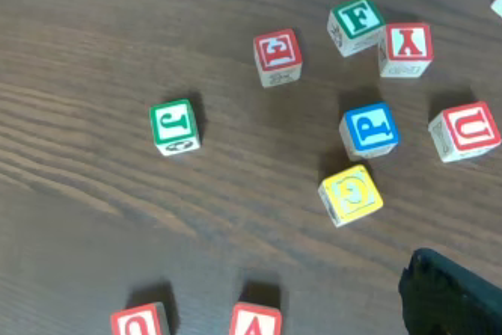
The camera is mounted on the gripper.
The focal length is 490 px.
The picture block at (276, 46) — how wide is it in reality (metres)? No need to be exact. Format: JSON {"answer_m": 0.03}
